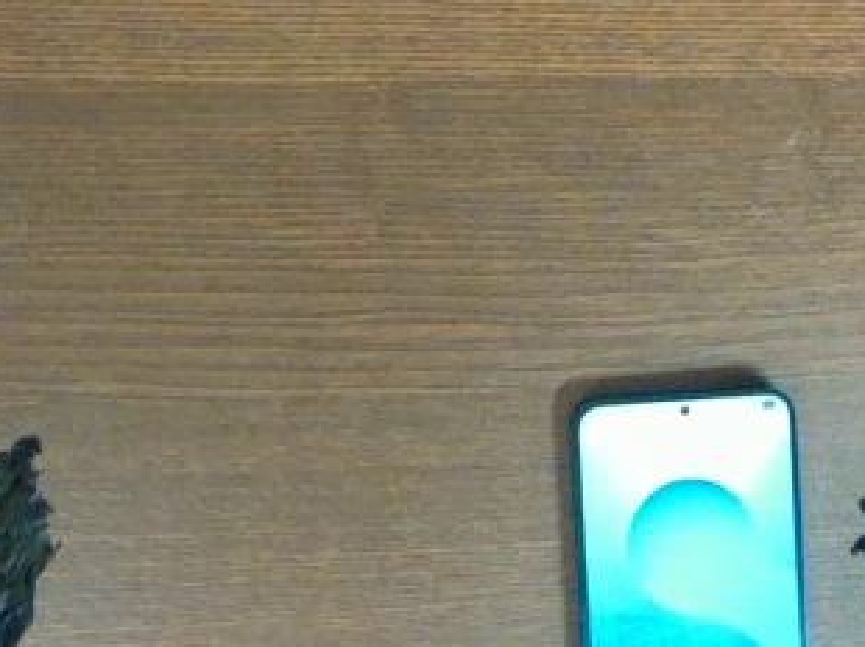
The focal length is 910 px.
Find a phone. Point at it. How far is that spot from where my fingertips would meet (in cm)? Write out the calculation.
Where the fingertips would meet: pixel (466, 512), depth ≈ 9.5 cm
Phone: pixel (687, 508), depth ≈ 29.9 cm
Forward = object depth − fingertip depth = 29.9 − 9.5 = 20.4 cm
Right of the fingertips ≈ 7.1 cm
Down from the fingertips ≈ 7.1 cm
Total distance = √(forward² + right² + down²) = √(20.4² + 7.1² + 7.1²) = 22.7 cm
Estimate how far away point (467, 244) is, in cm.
30.5
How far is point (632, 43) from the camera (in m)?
0.311
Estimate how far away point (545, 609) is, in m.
0.304
